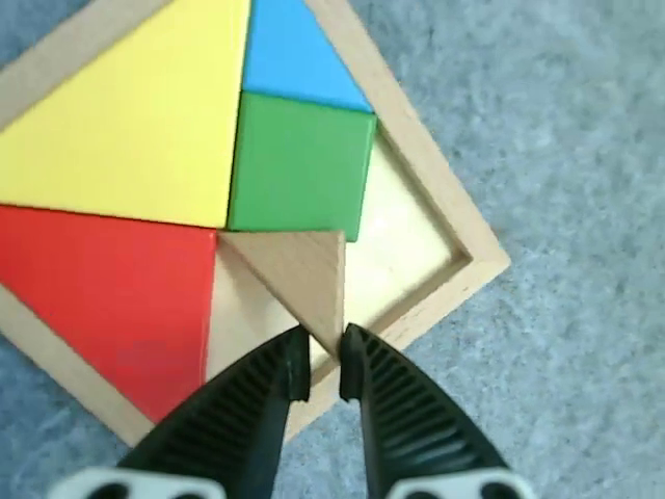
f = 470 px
- viewer distance to the plain wood triangle at 296,270 (inches): 4.9
- estimated depth of the tray at 421,146 (inches): 5.3
- the red triangle at 105,292 camera depth (inches): 4.9
- the spot at pixel 466,382 or the green square at 302,160 nearer camera: green square at 302,160
